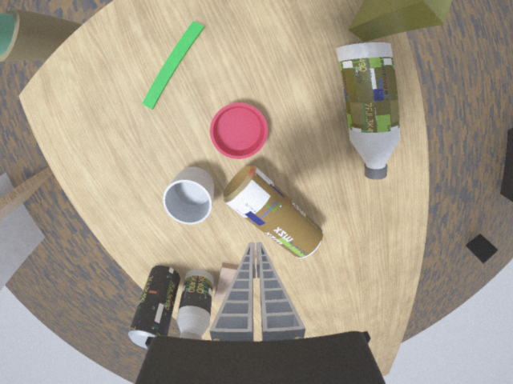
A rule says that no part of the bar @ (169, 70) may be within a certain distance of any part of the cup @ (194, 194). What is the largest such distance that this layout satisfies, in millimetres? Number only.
82
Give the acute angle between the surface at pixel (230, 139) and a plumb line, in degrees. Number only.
90
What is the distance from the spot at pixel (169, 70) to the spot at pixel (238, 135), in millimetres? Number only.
110
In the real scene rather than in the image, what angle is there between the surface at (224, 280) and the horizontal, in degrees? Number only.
0
